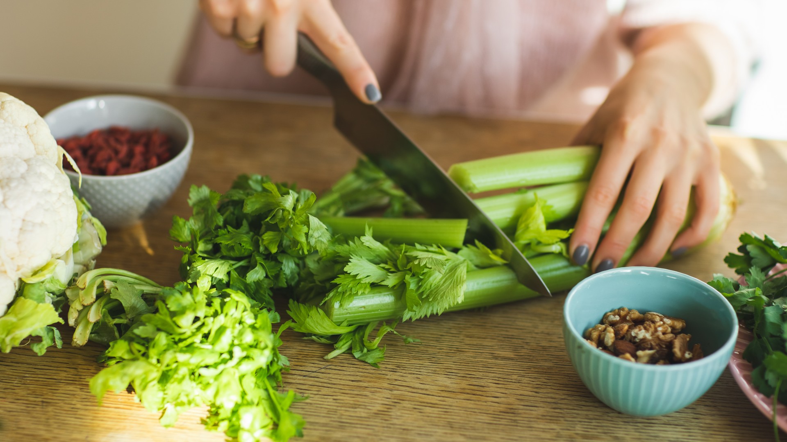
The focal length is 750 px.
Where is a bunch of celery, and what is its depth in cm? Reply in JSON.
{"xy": [482, 278], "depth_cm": 53.9}
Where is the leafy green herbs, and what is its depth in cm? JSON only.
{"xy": [249, 236], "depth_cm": 51.4}
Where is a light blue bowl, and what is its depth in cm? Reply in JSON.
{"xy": [641, 376], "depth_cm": 43.4}
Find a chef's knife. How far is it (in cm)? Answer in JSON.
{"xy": [408, 163], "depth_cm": 60.8}
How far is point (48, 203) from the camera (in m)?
0.459
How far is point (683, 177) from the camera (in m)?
0.569
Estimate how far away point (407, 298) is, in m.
0.499
